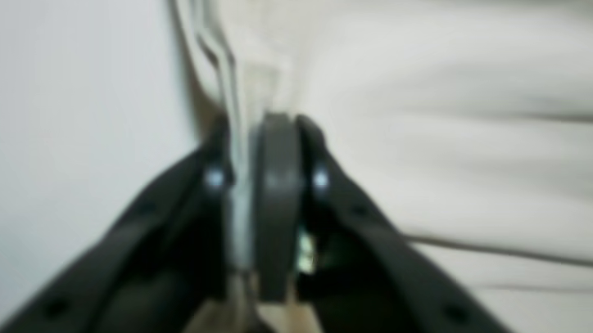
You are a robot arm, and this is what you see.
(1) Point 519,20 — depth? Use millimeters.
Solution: 137mm
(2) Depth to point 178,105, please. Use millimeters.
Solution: 142mm
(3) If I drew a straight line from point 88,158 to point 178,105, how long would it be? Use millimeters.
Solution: 36mm
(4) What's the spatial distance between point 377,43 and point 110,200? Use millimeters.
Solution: 101mm
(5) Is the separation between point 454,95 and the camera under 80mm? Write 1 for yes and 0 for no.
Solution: 0
